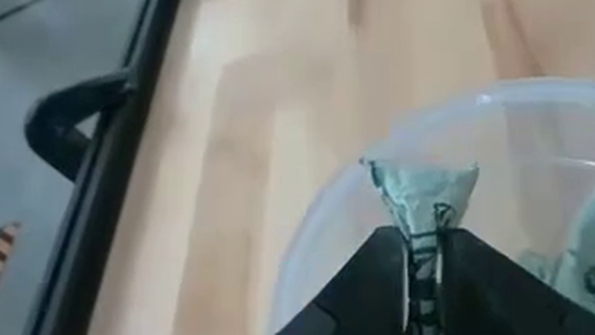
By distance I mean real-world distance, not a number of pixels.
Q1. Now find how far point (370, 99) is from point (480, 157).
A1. Around 6.1 inches

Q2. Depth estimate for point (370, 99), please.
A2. Around 11.3 inches

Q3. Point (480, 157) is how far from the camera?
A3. Around 5.3 inches

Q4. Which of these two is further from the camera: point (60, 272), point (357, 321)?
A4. Point (60, 272)

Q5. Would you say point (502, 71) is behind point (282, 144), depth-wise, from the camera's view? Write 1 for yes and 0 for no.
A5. 0

